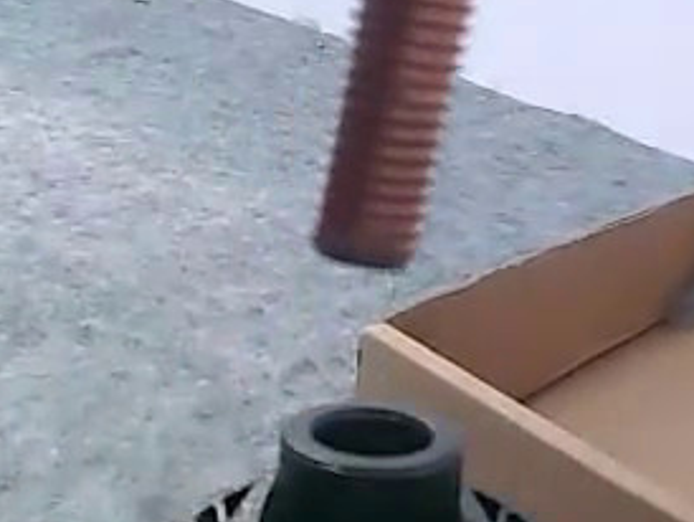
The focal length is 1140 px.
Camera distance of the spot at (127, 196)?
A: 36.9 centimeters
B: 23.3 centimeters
A
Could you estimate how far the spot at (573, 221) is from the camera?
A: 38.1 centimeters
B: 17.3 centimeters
A
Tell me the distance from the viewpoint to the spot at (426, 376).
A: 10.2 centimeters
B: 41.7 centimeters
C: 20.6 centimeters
C
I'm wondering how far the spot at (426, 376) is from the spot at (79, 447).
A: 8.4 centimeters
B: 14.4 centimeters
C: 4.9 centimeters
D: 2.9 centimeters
A
